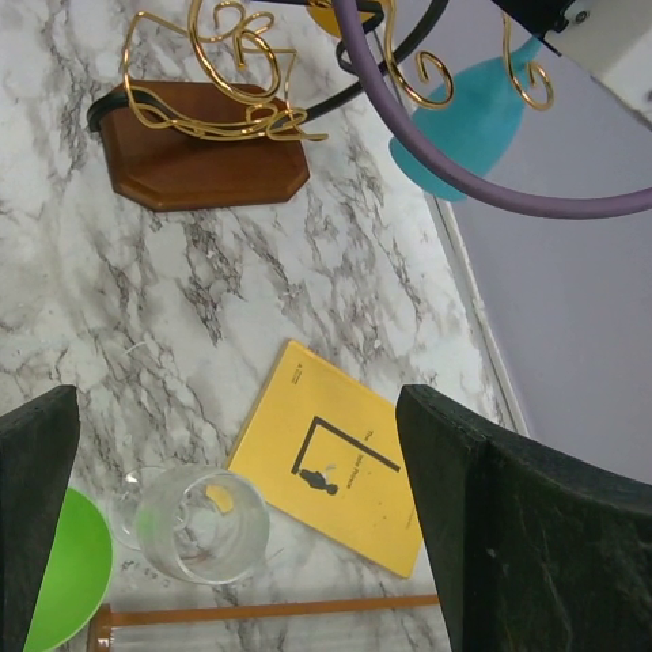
Prompt: What's nearer the fingertips, the bowl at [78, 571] or the yellow book? Answer in a sentence.
Response: Considering the bowl and the yellow book, the one nearest the gripper tips turns out to be the bowl.

